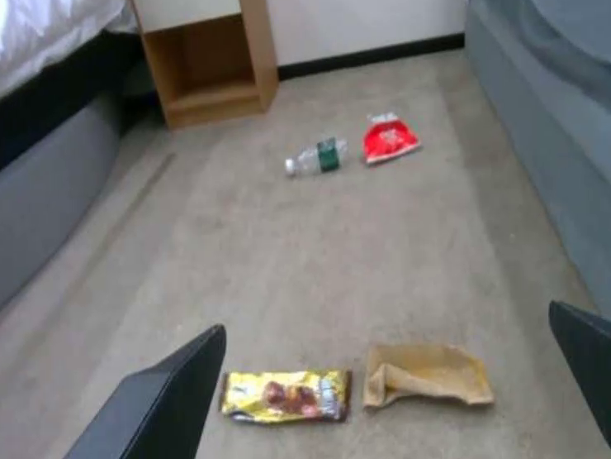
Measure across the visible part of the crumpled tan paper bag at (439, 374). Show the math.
Physical size ≈ 16.6 cm
Opposite edges: (366, 376), (486, 373)
Size in the image = sqrt((486 - 366)^2 + (376 - 373)^2) = 120 px
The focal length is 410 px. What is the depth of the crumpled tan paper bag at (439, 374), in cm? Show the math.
Depth = focal length * physical size / size in the image = 410 * 16.6 / 120 = 56.7 cm
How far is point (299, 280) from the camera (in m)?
0.833
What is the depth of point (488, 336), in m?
0.660
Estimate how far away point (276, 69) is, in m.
1.755
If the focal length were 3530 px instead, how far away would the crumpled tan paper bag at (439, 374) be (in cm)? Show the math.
Depth = focal length * physical size / size in the image = 3530 * 16.6 / 120 = 488.3 cm
